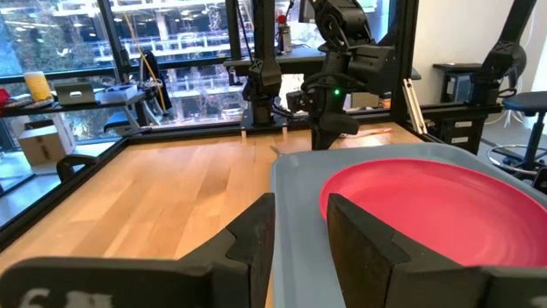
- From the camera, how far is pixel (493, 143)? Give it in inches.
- about 99.4in
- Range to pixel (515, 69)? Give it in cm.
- about 74.7cm
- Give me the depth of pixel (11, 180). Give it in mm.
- about 2415mm
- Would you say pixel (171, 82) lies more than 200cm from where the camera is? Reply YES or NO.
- YES
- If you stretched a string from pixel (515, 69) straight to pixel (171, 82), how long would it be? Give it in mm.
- about 2782mm
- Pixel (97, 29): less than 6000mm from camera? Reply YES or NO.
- YES
